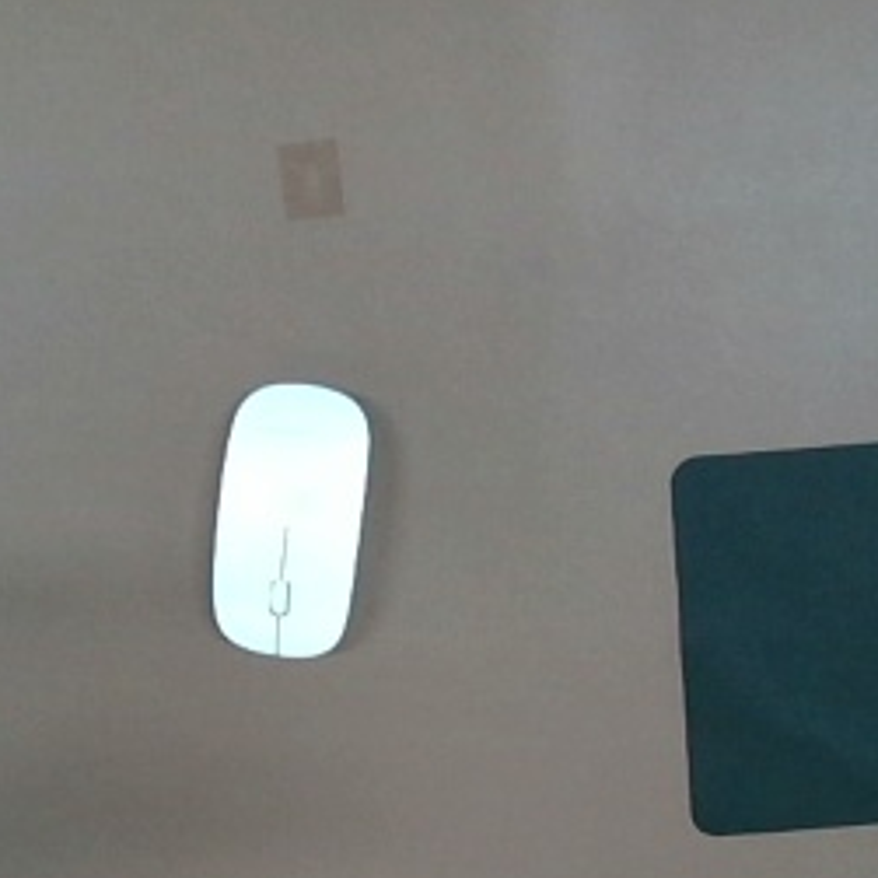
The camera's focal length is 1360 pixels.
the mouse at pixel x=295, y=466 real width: 5.9 centimetres
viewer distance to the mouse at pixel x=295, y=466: 55.2 centimetres
